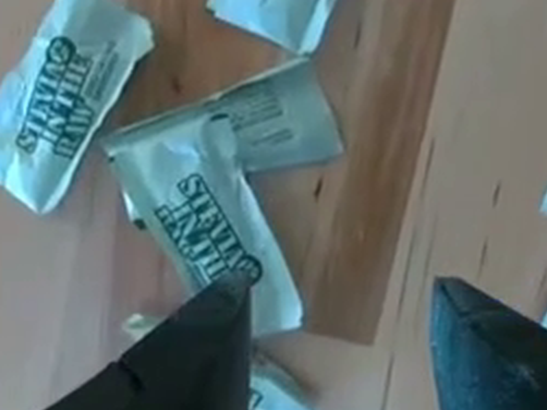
What depth would a depth sensor at the camera report for pixel (452, 363) (m)? Number only. Answer: 0.096
If I'm looking through this camera, how far away is pixel (458, 42) (m)? Number only. Answer: 0.192
Find the distance between pixel (155, 264) and pixel (452, 363). Measure in m. Number only. Answer: 0.118
Can you tell if pixel (325, 267) is more than 0.096 meters away from the camera? (yes/no) Answer: Yes.
Give me the range from the camera to pixel (83, 395). Measure in m. Number only. Answer: 0.069
Give me the depth of pixel (155, 264). Measure in m. Number only. Answer: 0.200
the depth at pixel (399, 212) (m)? Number only. Answer: 0.196
